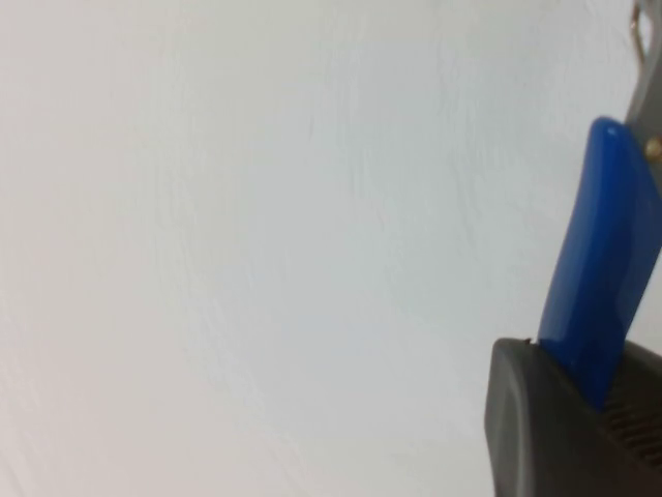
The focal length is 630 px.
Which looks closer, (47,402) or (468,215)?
(468,215)

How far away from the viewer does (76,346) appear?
0.374m

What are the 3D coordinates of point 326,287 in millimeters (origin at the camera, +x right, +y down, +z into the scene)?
(-1, 13, 337)

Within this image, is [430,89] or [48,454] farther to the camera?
[48,454]

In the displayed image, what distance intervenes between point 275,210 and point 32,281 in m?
0.155

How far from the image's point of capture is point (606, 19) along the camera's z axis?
289 millimetres

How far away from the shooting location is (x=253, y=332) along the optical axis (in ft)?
1.148

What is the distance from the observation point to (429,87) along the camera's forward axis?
0.309 m

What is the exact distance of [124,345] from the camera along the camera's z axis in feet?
1.206

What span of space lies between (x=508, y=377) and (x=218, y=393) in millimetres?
282

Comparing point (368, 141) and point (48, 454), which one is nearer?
point (368, 141)

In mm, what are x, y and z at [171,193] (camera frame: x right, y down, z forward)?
(-86, -38, 347)

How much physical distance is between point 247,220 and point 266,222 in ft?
0.035

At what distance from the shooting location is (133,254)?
0.357 metres

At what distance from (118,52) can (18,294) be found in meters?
0.154

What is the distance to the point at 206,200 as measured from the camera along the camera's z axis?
344mm

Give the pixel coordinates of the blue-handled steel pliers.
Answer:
[605,260]

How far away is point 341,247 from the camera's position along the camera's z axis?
13.06 inches
